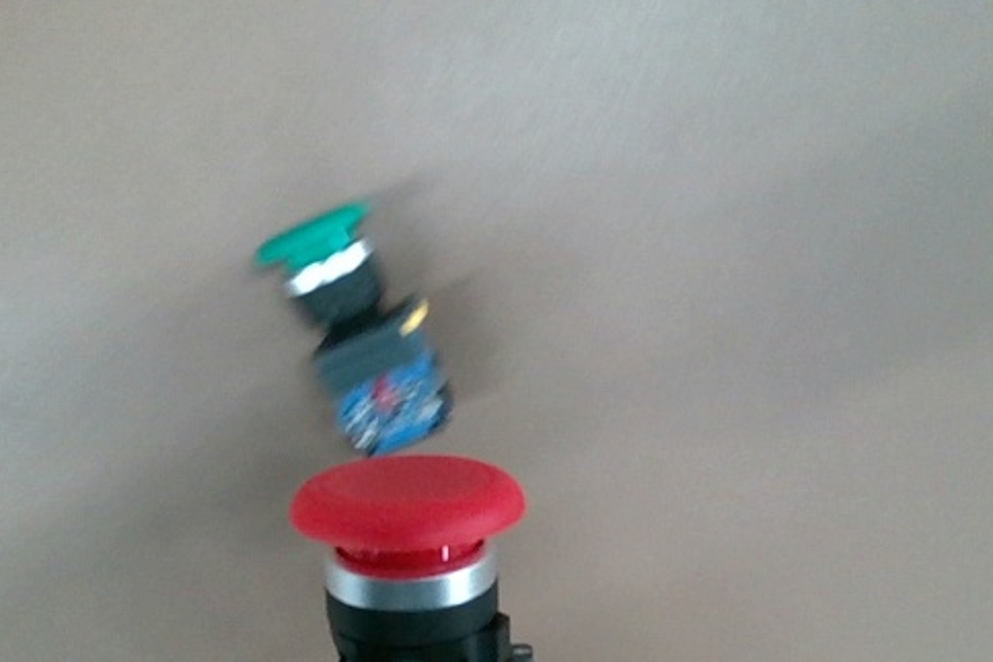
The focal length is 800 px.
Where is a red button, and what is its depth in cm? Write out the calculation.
Pixel: (401, 515)
Edge pixels: (295, 524), (522, 506)
Apparent size = √((522 - 295)² + (524 - 506)²) = 228 px
Real size ≈ 3.9 cm
Distance = focal length · real size / apparent size = 800 · 3.9 / 228 = 13.7 cm
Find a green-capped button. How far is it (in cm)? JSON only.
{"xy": [319, 237], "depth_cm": 25.0}
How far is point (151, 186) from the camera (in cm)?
27.0
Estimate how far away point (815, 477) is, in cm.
30.6
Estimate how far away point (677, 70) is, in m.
0.260
